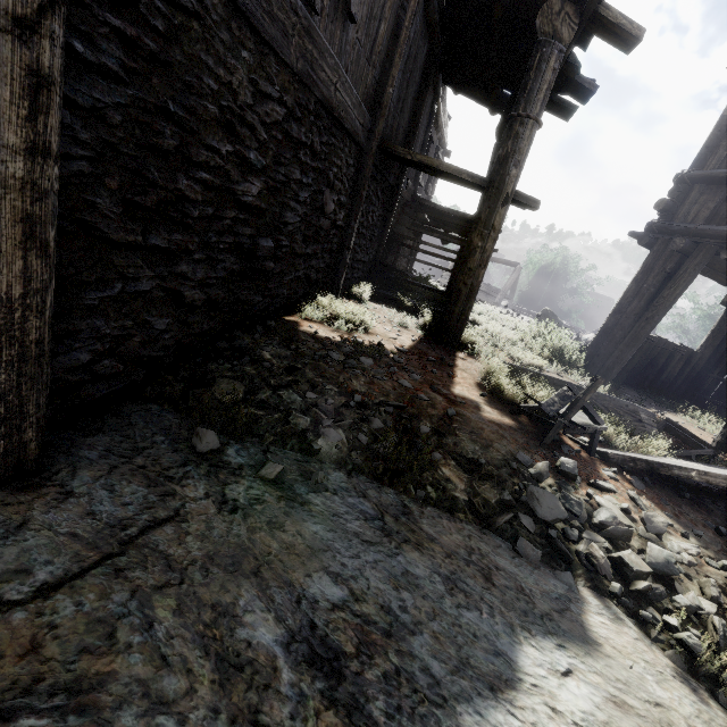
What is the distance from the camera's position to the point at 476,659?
1475 millimetres

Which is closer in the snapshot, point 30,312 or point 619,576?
point 30,312

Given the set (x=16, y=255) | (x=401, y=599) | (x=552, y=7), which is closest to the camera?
(x=16, y=255)

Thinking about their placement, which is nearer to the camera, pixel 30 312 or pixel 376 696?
pixel 376 696

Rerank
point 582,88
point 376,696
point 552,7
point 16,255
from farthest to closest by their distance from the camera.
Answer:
point 582,88 → point 552,7 → point 16,255 → point 376,696

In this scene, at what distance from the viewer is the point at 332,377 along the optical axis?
3305 millimetres

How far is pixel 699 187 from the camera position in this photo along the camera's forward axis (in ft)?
20.4

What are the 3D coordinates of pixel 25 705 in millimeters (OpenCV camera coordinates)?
(-845, 857, 909)

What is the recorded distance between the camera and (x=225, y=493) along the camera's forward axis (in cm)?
189

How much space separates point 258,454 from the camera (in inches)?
91.7

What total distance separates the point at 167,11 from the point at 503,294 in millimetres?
26270

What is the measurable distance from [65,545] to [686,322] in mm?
40577

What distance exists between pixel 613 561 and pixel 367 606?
1770 mm

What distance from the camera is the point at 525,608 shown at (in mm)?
1854

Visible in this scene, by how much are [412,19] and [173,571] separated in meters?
7.35

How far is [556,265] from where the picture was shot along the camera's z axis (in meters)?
38.1

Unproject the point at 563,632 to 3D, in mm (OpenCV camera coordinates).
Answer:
(989, 1325, 1793)

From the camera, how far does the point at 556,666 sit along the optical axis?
1584 millimetres

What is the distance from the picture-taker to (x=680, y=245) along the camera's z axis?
20.0 feet

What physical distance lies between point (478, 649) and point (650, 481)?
2852 mm

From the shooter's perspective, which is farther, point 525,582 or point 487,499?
point 487,499

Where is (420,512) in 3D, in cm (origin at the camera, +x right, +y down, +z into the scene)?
(36, 95, 231)

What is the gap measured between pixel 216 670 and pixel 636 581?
2420 millimetres
